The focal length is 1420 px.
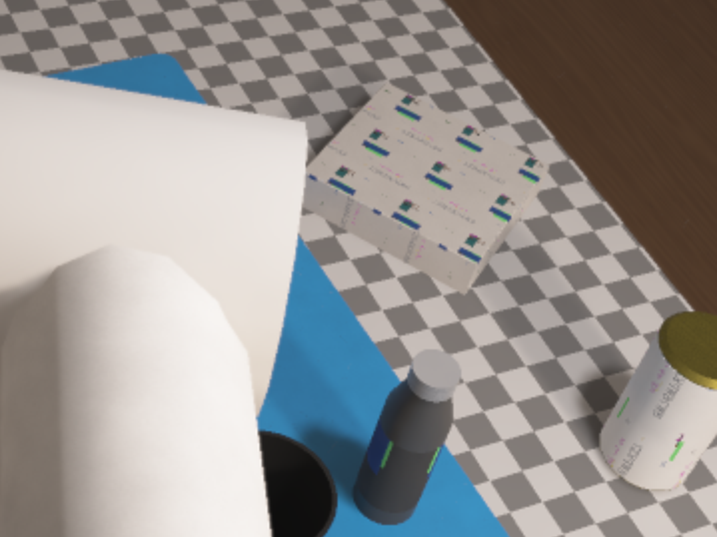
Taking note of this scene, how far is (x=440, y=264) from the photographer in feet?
3.576

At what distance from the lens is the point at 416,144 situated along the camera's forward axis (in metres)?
1.151

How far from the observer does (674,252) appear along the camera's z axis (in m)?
2.307

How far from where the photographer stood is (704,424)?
0.948 metres

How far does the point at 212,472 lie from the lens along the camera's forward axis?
42.0 centimetres

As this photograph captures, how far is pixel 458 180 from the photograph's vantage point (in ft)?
3.715

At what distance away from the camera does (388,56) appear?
128.2 cm

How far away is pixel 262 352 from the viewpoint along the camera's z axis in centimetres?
47.3
